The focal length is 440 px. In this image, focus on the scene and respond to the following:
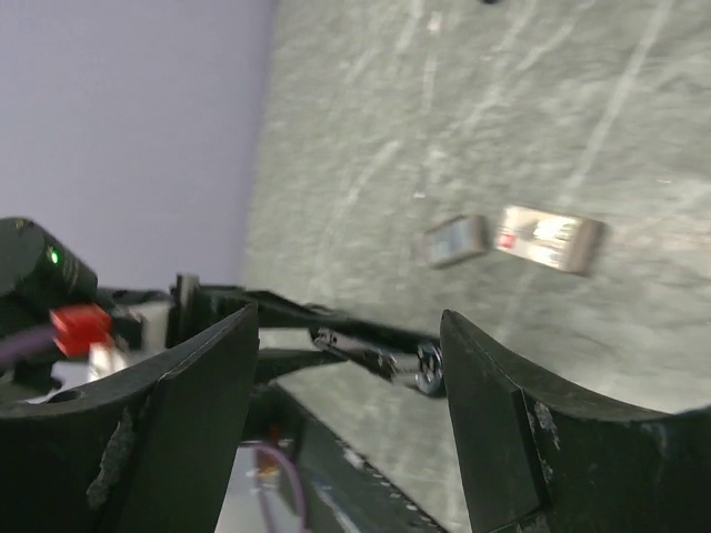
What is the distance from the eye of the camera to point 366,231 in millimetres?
464

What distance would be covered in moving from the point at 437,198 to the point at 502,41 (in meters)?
0.127

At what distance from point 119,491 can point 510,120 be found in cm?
31.5

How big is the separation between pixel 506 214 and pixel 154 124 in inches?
27.39

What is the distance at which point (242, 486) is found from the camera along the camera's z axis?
686mm

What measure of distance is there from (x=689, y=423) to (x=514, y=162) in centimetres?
28.9

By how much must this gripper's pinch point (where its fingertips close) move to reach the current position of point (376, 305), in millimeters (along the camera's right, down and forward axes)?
(18, 23, 283)

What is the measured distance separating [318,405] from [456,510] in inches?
9.14

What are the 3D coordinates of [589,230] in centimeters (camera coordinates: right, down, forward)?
(12.8, -1.9, 24.6)

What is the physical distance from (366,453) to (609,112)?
0.350 metres

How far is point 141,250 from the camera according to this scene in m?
0.773

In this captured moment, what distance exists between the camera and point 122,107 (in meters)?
0.745

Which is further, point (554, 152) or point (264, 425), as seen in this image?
point (264, 425)

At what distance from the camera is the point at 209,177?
2.703 feet

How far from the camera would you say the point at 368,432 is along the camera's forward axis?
16.61 inches

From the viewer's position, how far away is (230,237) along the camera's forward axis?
850 mm

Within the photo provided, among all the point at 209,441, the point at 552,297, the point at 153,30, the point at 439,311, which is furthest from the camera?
the point at 153,30

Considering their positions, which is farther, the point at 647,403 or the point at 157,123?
the point at 157,123

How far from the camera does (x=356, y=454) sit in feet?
1.425

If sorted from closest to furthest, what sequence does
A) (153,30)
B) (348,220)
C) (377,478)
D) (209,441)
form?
(209,441) → (377,478) → (348,220) → (153,30)

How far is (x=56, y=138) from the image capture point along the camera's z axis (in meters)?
0.699

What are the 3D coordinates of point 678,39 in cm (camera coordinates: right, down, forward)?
(16.2, -11.6, 22.3)

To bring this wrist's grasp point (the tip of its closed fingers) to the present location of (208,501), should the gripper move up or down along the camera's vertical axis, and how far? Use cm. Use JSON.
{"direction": "down", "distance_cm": 3.7}

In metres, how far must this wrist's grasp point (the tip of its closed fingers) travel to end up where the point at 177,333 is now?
0.148

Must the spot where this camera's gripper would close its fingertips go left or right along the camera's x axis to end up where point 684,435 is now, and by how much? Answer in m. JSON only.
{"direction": "right", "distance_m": 0.035}

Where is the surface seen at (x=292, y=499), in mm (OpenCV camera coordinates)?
(-88, 291, 538)

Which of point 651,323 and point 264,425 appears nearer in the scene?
point 651,323
